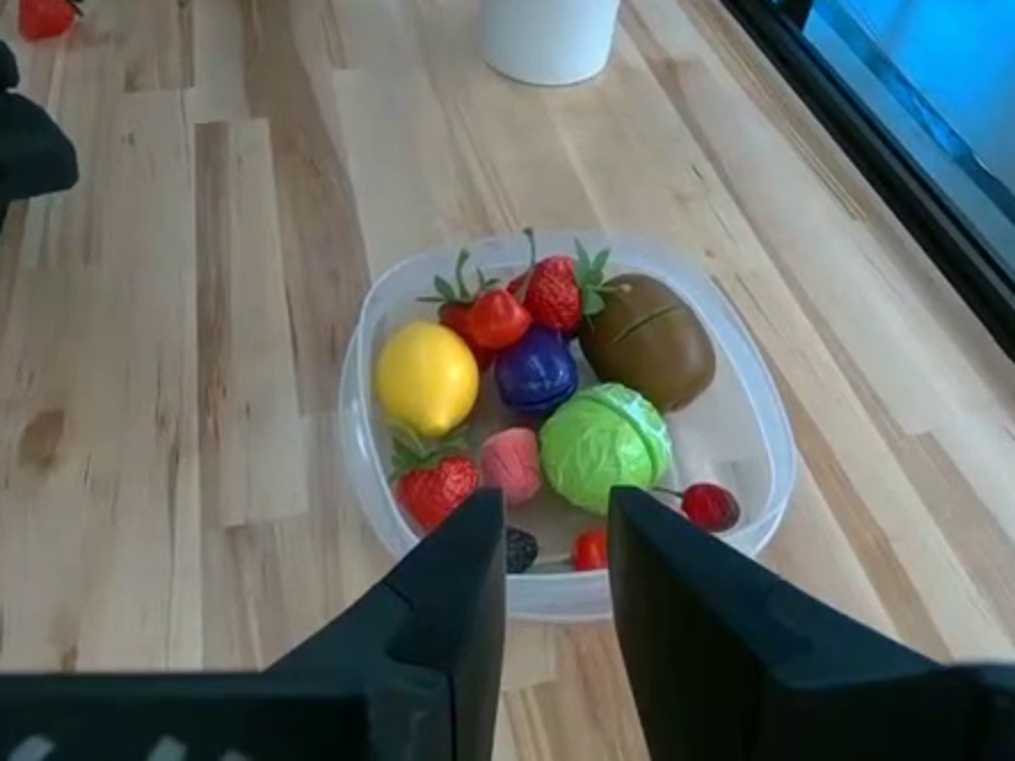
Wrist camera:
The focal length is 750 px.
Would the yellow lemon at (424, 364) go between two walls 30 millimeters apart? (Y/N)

N

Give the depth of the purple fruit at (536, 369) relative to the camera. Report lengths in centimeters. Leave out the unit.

31.3

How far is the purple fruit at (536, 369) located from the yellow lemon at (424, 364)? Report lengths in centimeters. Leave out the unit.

4.7

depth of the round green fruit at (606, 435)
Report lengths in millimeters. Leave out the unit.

289

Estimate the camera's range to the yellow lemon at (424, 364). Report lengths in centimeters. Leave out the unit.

30.5

